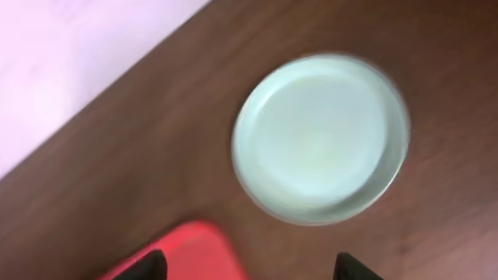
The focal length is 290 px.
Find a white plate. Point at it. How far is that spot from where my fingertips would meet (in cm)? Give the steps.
Where the fingertips would meet: at (247, 266), depth ≈ 9.5 cm
White plate: at (320, 135), depth ≈ 33.2 cm
Ahead = object depth - fingertip depth = 33.2 - 9.5 = 23.7 cm
Right of the fingertips ≈ 8.3 cm
Down from the fingertips ≈ -6.3 cm
Total distance = √(ahead² + right² + down²) = √(23.7² + 8.3² + (-6.3)²) = 25.9 cm
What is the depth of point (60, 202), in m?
0.465
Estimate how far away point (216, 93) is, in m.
0.401
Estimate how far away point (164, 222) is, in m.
0.388
